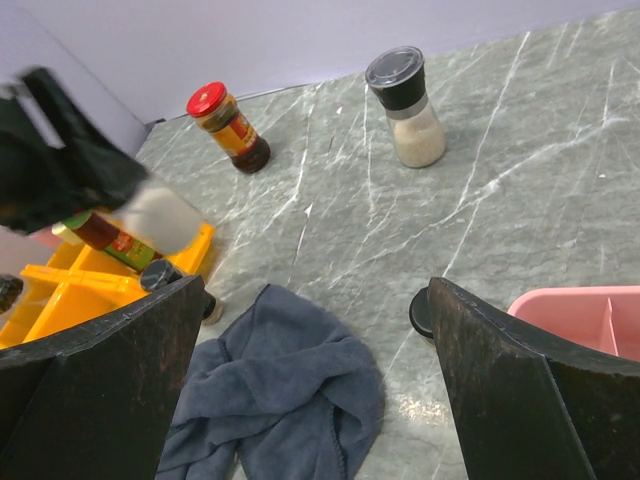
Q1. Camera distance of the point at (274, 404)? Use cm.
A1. 37.2 centimeters

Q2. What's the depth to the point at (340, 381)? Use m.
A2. 0.362 meters

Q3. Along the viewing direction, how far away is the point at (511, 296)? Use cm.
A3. 36.2 centimeters

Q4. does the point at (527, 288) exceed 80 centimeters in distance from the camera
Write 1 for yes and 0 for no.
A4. 0

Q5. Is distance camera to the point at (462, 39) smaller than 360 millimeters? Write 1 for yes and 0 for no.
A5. 0

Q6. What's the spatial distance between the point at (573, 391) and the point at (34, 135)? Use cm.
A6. 31.9 centimeters

